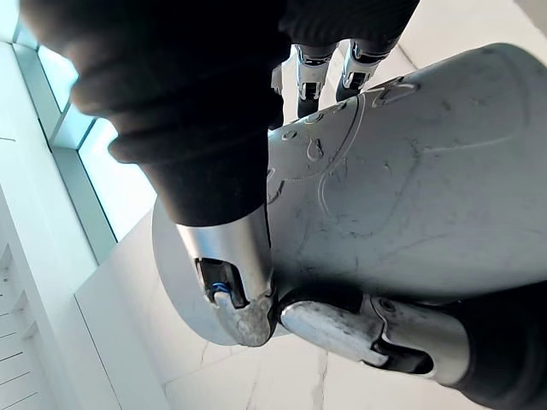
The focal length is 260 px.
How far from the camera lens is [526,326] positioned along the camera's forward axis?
0.08 meters

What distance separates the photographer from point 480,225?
78mm

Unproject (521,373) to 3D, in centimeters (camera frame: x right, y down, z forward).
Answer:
(6.5, 4.0, 6.4)

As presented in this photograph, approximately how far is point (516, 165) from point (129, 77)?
0.10 meters

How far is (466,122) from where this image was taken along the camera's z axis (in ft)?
0.26

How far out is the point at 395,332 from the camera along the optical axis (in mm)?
76

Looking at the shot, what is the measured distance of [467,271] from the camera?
81mm

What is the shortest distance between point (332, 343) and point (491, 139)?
7.7 cm

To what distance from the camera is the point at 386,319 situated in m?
0.08

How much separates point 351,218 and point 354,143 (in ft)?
0.08

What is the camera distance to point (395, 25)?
3.21 inches

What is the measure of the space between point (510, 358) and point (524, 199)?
4.5 centimetres

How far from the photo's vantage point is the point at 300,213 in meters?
0.09

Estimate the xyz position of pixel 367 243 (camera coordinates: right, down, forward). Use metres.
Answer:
(0.033, 0.009, 0.084)

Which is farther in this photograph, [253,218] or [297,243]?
[297,243]

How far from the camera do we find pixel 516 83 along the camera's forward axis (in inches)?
2.82

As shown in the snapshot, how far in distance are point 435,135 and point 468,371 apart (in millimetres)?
70

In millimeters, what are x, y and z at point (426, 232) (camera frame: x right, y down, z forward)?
(51, 5, 82)

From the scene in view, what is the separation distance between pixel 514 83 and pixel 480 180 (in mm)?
28
